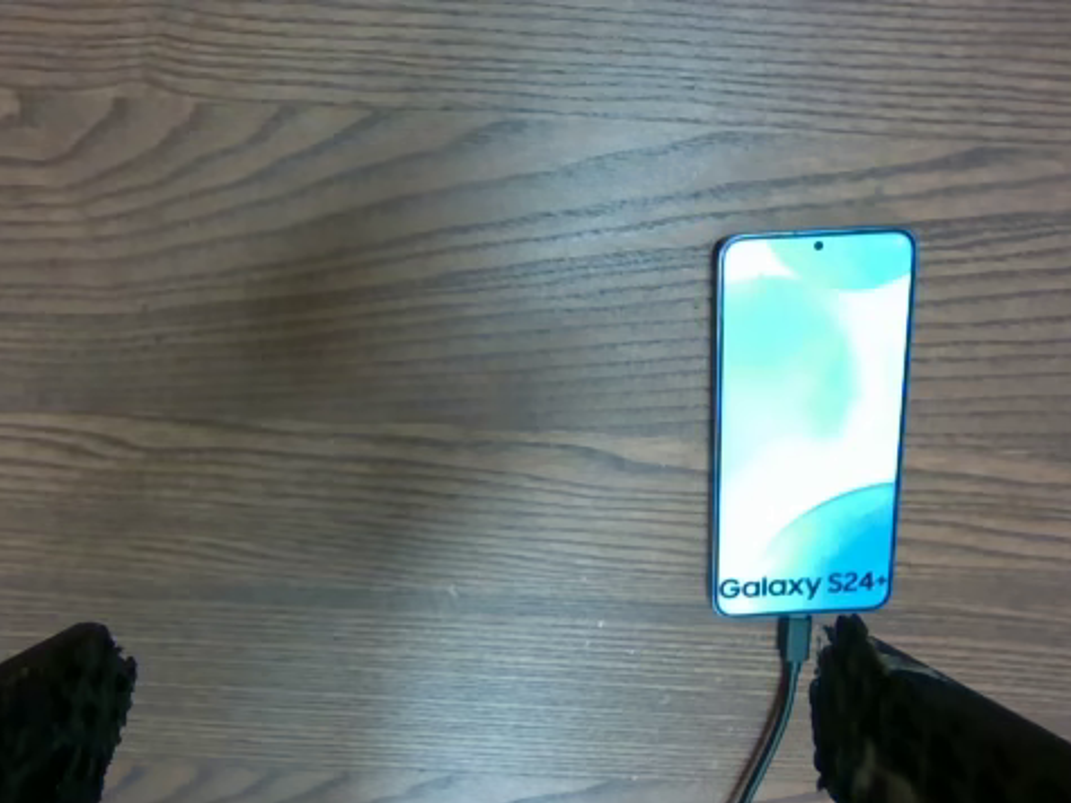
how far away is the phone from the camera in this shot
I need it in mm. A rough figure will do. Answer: 277
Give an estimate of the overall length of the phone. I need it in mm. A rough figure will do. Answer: 155
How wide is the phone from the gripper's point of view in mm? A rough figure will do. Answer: 75
